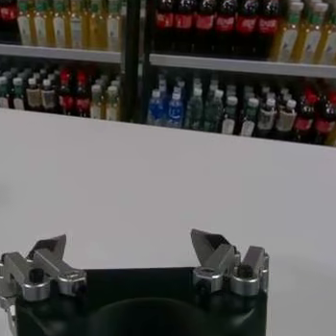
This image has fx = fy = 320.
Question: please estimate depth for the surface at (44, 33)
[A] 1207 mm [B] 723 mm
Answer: [A]

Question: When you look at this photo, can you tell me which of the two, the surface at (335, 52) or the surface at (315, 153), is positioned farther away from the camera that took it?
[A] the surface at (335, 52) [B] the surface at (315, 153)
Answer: [A]

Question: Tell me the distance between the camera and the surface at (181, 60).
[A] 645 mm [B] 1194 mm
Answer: [B]

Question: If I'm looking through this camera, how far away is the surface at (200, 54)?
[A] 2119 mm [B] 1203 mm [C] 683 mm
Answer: [B]

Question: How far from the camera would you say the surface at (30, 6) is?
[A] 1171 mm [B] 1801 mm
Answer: [A]

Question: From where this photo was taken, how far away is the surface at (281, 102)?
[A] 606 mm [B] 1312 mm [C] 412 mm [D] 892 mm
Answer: [B]

